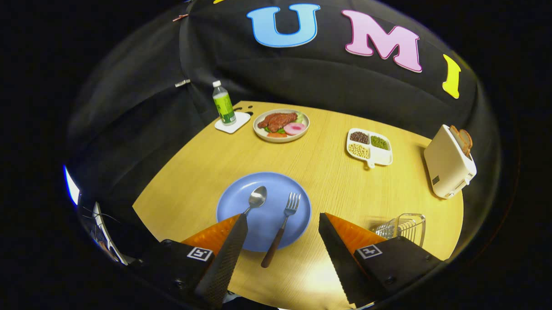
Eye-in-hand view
Measured from the camera, the green bottle seen at (223, 103) is 527 mm away.
Seen from the camera, the steel fork seen at (282, 224) lies at a depth of 277 mm.
Measured from the camera, the closer of the steel spoon seen at (256, 197) and point (194, 127) is the steel spoon seen at (256, 197).
The direct distance between the green bottle seen at (223, 103) and the steel spoon seen at (256, 197) works out to 427 mm.
